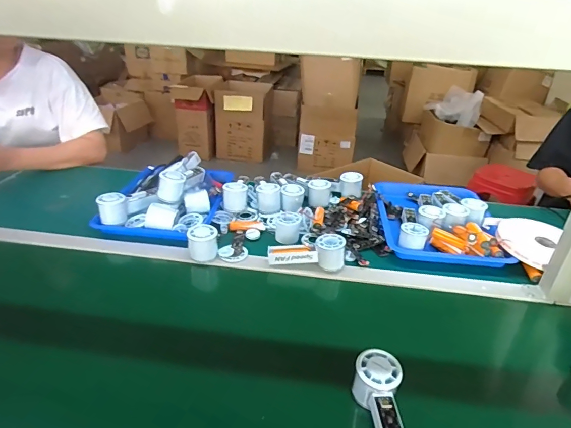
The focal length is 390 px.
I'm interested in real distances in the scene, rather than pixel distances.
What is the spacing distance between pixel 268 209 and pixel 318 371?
0.384 meters

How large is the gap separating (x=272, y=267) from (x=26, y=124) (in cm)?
85.7

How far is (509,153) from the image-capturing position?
2368 millimetres

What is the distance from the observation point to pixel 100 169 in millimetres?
1014

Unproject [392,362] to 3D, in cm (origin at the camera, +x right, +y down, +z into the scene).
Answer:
(14.0, 19.4, 51.4)

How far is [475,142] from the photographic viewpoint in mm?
2500

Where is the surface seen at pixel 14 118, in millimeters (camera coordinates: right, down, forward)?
(-760, -267, 1103)

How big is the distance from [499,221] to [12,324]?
96.6 centimetres

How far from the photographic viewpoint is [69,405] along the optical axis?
2.520ft

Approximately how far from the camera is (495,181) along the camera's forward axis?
202.8cm

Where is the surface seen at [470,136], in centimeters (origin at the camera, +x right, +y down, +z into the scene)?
(118.8, -50.1, 252.5)

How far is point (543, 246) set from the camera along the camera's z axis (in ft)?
2.621

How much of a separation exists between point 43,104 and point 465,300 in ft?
3.935

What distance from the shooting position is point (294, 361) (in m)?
0.671

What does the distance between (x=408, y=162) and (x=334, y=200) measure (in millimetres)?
1995

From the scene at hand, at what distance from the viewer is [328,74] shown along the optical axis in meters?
2.445

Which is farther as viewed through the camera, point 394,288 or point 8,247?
point 8,247

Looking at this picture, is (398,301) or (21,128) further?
(21,128)

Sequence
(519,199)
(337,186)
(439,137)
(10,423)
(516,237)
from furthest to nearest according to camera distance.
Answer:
1. (439,137)
2. (519,199)
3. (337,186)
4. (516,237)
5. (10,423)

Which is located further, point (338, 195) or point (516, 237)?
point (338, 195)

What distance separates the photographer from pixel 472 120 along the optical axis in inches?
102.00

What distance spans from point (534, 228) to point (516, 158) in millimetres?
1730

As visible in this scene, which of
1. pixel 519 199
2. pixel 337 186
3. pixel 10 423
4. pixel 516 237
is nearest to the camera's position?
pixel 10 423
